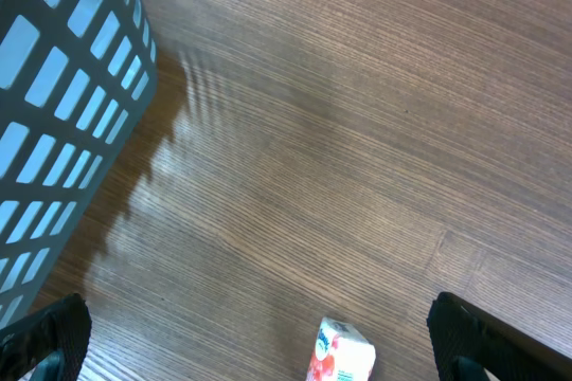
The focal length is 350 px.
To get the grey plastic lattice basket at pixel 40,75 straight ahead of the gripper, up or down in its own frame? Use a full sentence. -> To aim directly at the grey plastic lattice basket at pixel 40,75, the end effector must shift, in its own frame, up.
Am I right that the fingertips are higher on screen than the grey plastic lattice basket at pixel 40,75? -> No.
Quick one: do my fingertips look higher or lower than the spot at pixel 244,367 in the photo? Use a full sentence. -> In the photo, the fingertips appear higher than the spot at pixel 244,367.
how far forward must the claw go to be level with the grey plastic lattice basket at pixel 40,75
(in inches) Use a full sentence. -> The forward offset of the grey plastic lattice basket at pixel 40,75 from the gripper's fingertips along the approach axis is 3.1 in.
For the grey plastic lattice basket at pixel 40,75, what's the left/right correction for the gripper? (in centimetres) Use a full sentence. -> The arm's lateral step to align the jaws with the grey plastic lattice basket at pixel 40,75 is 9.2 cm left.
